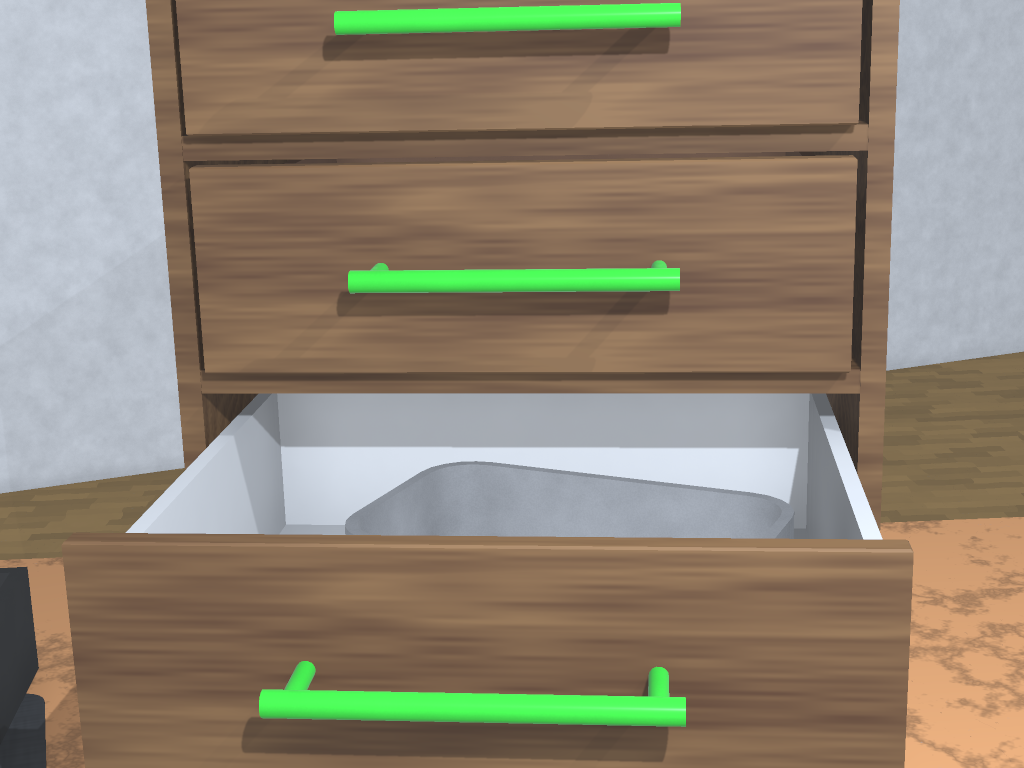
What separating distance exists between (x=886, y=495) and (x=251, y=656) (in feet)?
11.05

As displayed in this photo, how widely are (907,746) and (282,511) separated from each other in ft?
1.32

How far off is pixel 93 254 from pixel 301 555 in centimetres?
352.6

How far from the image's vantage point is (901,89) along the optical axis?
15.666 feet

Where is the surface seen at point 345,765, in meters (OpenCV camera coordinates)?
(-0.067, 0.154, 0.625)

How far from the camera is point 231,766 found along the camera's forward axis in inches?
24.81

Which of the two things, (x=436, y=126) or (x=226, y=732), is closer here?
(x=226, y=732)

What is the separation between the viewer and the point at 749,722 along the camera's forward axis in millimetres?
604

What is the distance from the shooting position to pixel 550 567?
1.952 ft

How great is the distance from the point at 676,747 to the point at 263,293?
32.5 cm

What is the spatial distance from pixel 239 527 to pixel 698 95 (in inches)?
13.09

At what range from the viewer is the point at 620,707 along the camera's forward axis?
570mm

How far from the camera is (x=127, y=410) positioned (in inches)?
160.98

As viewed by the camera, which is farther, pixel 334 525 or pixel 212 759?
pixel 334 525

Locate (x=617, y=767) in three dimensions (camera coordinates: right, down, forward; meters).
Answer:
(0.042, 0.152, 0.614)

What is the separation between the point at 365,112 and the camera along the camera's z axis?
2.499ft

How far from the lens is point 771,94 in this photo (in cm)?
74.1

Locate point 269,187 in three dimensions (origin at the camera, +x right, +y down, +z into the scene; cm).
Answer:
(-12.2, -9.9, 77.6)

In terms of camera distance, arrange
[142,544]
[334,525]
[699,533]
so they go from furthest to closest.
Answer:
[334,525], [699,533], [142,544]

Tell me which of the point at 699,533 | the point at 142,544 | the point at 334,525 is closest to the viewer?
the point at 142,544

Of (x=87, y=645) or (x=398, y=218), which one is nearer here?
(x=87, y=645)

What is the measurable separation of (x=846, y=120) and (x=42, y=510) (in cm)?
343.3

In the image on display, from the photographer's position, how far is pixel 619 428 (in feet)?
2.95
